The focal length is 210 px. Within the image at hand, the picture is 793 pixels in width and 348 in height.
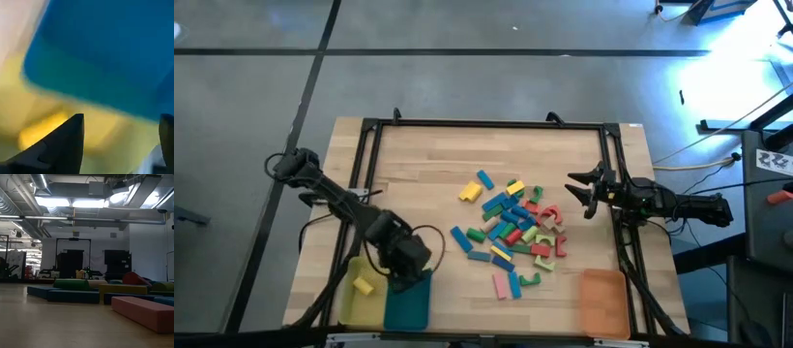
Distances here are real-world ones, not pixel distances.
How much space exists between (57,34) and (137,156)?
17.8 cm

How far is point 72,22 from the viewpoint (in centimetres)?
20.6

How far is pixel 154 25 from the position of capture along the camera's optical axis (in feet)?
0.74

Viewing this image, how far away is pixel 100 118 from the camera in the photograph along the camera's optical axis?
11.52 inches

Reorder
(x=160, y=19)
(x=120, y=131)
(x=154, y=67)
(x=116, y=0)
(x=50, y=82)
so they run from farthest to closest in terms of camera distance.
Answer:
(x=120, y=131), (x=154, y=67), (x=160, y=19), (x=116, y=0), (x=50, y=82)

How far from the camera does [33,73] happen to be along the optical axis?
6.62 inches

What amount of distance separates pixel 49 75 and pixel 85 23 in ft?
0.21

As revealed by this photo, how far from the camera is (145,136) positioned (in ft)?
0.87

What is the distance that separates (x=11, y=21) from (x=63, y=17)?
0.155 ft

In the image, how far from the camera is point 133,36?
0.748ft

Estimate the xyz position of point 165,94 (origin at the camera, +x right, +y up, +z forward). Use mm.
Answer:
(99, -10, 264)

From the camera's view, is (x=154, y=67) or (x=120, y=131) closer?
(x=154, y=67)

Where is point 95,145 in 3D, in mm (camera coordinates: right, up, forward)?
(14, -89, 323)

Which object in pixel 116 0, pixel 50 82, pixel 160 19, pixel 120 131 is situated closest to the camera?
pixel 50 82

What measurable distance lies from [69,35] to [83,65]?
3.8cm

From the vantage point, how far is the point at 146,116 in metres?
0.23

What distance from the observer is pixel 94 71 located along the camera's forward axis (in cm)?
24.2

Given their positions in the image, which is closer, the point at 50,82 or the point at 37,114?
the point at 50,82

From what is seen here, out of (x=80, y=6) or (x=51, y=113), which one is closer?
(x=80, y=6)

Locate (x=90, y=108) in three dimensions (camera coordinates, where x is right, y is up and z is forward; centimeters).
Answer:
(0.5, -2.8, 27.8)

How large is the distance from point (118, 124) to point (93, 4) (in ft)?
0.58

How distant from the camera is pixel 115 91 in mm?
233

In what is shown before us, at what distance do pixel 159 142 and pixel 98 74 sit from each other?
105mm
